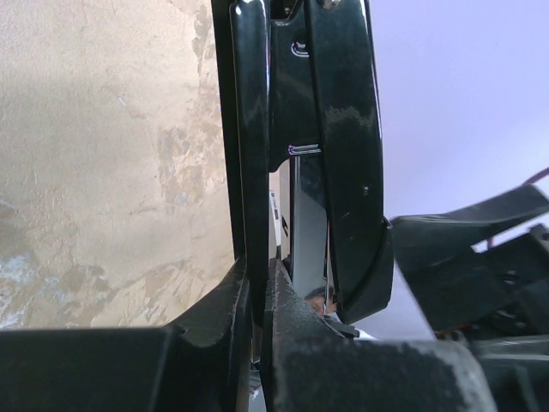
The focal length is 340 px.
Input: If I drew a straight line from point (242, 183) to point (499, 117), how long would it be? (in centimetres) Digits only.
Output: 63.3
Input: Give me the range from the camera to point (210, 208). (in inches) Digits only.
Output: 15.6
